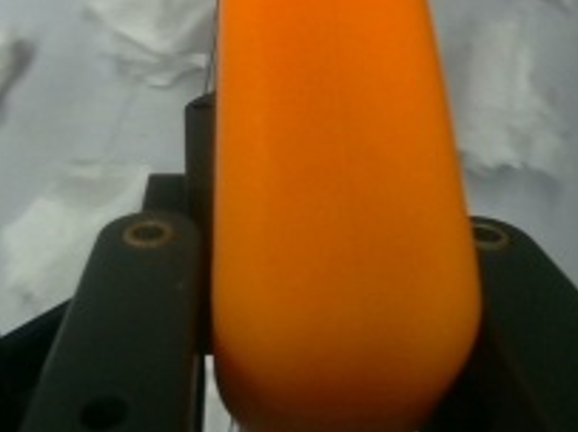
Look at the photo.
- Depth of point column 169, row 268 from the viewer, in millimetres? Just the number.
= 77
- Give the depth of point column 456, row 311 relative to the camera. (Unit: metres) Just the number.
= 0.066
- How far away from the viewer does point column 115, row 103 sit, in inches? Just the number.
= 7.9
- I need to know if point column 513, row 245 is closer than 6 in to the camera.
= yes
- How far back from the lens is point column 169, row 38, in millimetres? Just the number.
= 202
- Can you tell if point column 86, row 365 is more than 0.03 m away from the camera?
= yes
